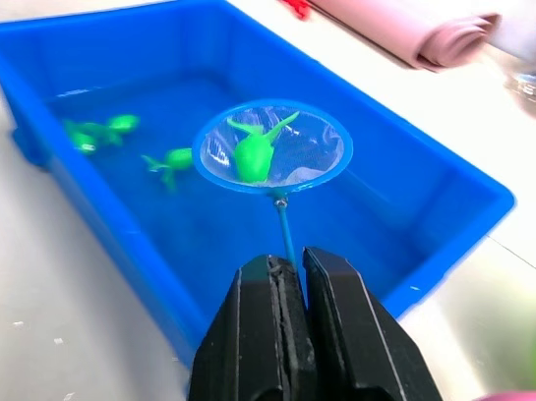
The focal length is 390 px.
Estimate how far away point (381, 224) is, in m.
0.284
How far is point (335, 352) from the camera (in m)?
0.061
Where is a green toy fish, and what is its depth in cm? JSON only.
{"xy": [155, 166], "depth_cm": 28.2}
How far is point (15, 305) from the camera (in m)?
0.220
